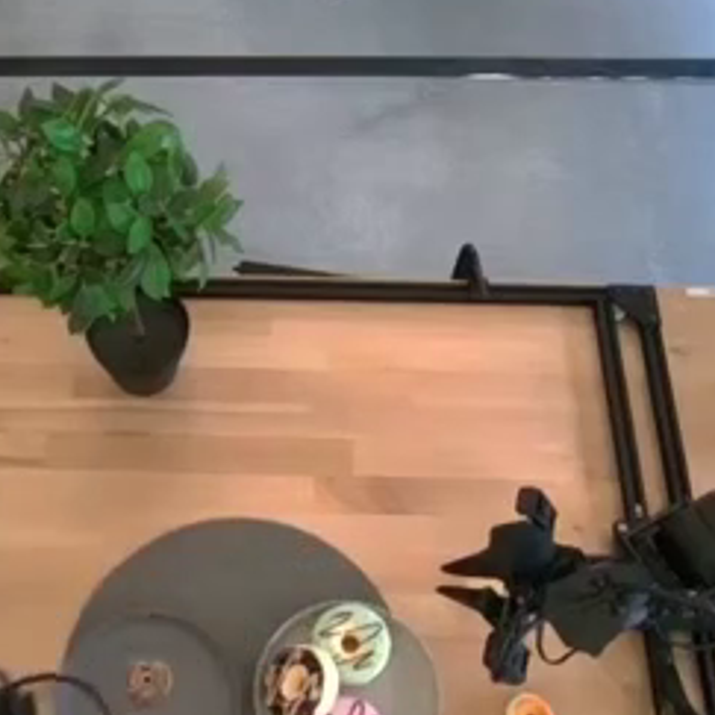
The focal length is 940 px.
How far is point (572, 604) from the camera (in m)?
0.740
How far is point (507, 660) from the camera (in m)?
0.813
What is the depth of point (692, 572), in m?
0.751
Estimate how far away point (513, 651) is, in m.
0.818
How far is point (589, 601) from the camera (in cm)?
73.1
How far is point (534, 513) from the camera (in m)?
0.877
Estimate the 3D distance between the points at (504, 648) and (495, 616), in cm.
4.2
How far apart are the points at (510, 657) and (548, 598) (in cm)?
6.1
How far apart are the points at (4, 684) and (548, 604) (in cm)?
49.7
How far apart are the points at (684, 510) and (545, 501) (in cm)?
14.6
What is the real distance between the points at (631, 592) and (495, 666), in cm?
15.0
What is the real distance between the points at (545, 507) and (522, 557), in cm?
10.0
